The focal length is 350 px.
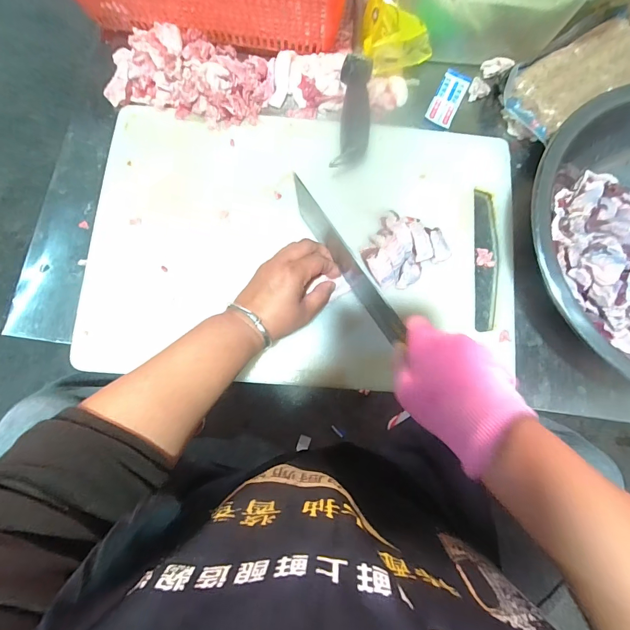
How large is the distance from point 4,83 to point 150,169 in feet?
3.057

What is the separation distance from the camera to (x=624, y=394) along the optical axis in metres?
0.406

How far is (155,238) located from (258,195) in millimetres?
125

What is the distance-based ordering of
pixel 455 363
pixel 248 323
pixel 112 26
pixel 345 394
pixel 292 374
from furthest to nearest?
pixel 345 394 → pixel 112 26 → pixel 292 374 → pixel 248 323 → pixel 455 363

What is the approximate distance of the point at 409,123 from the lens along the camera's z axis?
0.438 metres

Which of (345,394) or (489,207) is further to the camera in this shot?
(345,394)

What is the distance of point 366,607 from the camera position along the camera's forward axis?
0.149 m

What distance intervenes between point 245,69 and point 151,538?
491 millimetres

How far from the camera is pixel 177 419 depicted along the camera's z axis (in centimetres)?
25.7

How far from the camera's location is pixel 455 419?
0.244 meters

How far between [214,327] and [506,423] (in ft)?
0.764

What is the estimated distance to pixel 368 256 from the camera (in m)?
0.388

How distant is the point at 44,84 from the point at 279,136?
95.8 centimetres

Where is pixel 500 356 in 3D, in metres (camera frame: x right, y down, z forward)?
(0.205, 0.046, 0.390)

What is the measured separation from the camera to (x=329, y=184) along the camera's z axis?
41.2 centimetres

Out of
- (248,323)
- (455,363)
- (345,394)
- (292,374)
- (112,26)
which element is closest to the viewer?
(455,363)

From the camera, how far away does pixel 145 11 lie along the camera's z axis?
1.331 feet

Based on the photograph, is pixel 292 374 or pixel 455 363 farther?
pixel 292 374

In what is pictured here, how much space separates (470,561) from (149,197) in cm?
44.7

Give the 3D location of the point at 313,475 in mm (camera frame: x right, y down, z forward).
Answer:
(-1, 124, 272)

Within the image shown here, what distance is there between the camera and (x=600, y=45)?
1.474 ft

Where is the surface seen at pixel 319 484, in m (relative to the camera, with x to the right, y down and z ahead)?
(0.003, 0.125, 0.260)

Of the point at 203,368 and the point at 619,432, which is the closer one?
the point at 203,368
